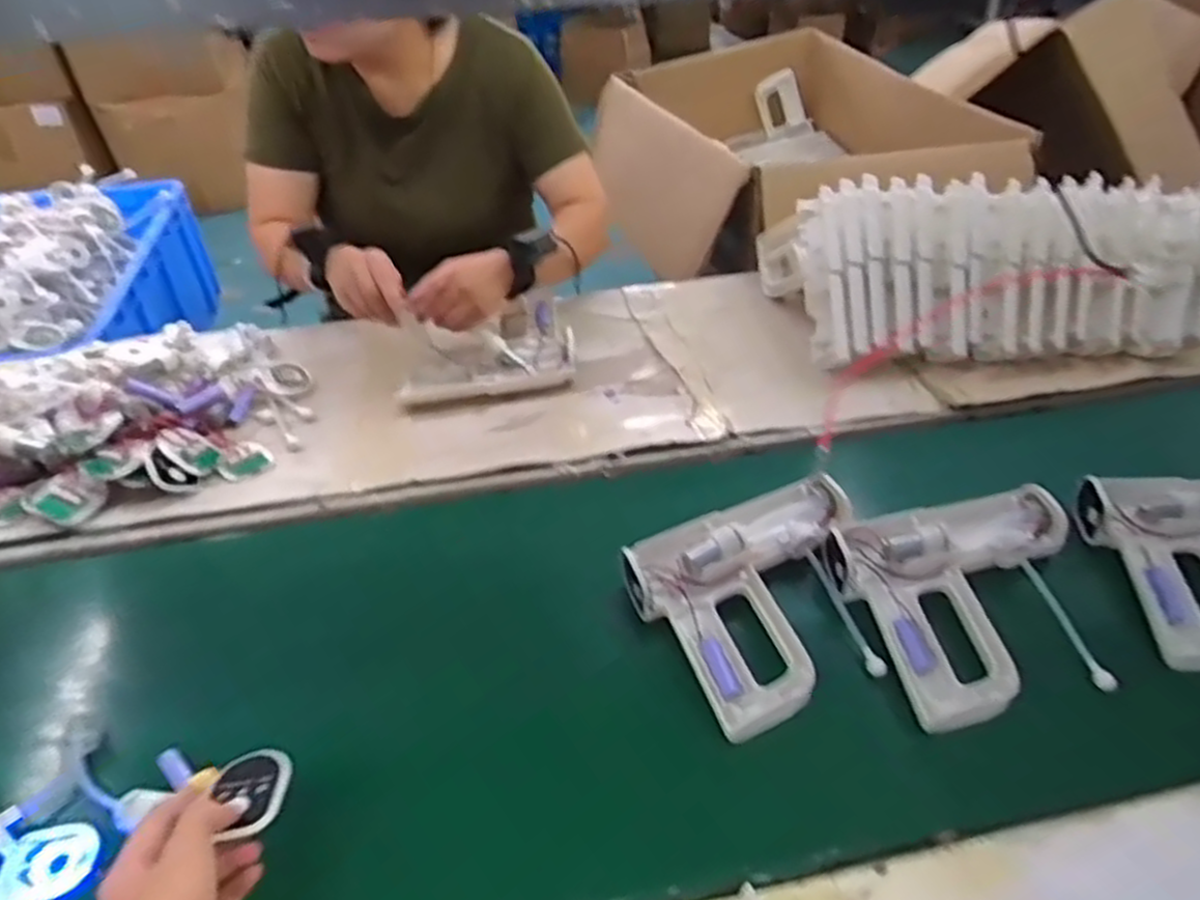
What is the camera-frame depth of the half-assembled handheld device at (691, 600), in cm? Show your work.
Edge pixels: (630, 602), (853, 513)
Physical size across the view ≈ 20.3 cm
Apparent size = √((853 − 630)² + (602 − 513)²) = 240 px
Focal length ≈ 800 px
Depth = focal length × physical size / apparent size = 800 × 20.3 / 240 = 67.7 cm
